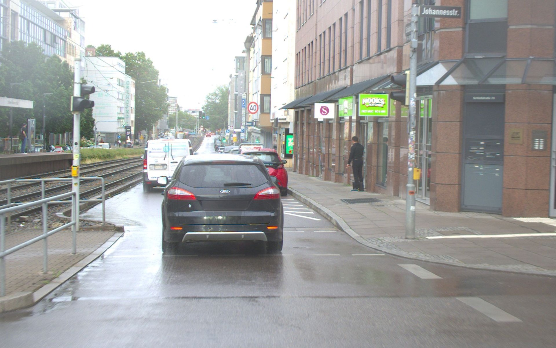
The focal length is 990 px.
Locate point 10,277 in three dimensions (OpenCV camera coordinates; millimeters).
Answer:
(-3132, 1254, 11695)

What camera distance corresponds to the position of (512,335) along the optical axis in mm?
8359

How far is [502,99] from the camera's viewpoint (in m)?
20.4

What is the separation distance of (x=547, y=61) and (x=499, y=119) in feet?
5.07

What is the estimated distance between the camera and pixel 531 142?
65.4ft

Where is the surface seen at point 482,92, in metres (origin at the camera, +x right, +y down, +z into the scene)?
(4.31, -1.61, 20.68)

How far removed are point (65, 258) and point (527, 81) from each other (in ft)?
34.3

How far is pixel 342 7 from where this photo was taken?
133 ft

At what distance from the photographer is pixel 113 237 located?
16.9 m

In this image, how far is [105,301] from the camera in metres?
10.1

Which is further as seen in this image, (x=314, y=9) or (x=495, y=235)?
(x=314, y=9)

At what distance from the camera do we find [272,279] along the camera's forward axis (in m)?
11.8

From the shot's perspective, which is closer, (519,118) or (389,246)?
(389,246)

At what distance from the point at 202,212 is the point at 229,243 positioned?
0.99 m

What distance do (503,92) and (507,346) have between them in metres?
13.2

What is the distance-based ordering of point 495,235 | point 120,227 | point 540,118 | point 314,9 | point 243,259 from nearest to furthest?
point 243,259 < point 495,235 < point 120,227 < point 540,118 < point 314,9

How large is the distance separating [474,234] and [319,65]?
109 feet

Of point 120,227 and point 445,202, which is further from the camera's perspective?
point 445,202

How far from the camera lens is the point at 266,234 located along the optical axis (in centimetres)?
1371

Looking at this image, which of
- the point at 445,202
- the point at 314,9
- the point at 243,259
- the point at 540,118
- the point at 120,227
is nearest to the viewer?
the point at 243,259

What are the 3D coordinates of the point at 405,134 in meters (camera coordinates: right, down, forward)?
(3.40, -0.93, 26.12)

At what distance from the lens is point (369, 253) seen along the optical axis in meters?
14.9

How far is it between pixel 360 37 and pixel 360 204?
42.7 ft
